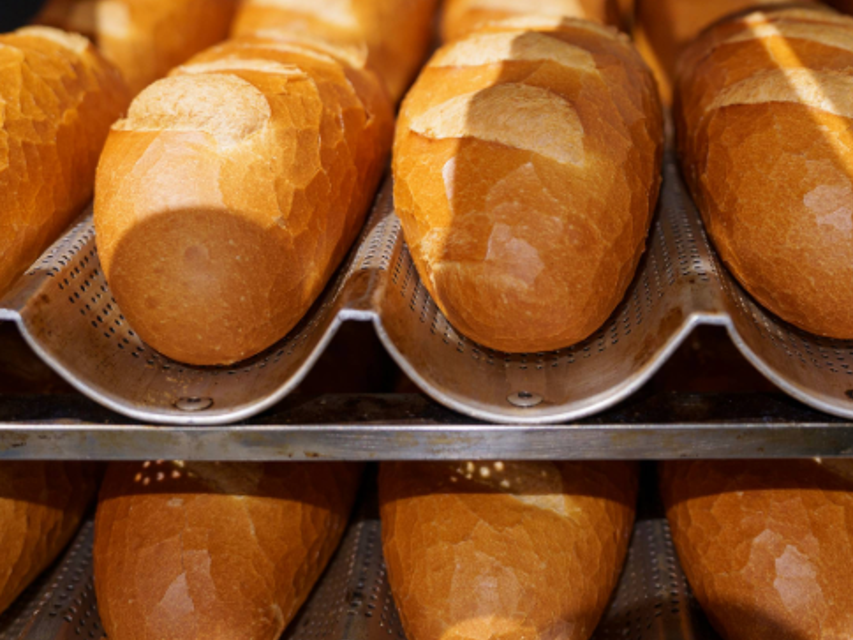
[INFO] depth reading for the spot at pixel (226, 140): 467 mm.
[INFO] the baguette located at (527, 178) observed depth: 459 mm.
[INFO] camera depth of the spot at pixel (728, 205): 485 mm.
[INFO] the spot at pixel (830, 117) depth estimate: 477 mm.
